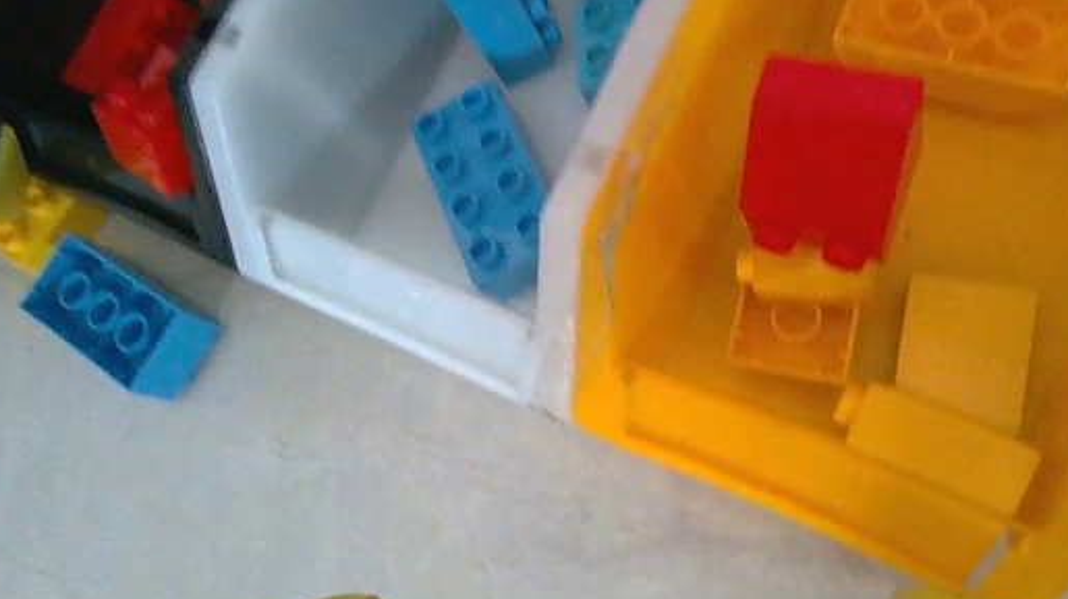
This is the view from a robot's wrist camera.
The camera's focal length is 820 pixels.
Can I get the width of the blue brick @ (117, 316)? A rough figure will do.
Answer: 3 cm
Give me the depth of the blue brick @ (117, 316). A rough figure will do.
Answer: 28 cm
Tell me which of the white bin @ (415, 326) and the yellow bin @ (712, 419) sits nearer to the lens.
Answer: the yellow bin
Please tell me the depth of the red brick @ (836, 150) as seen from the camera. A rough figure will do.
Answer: 16 cm
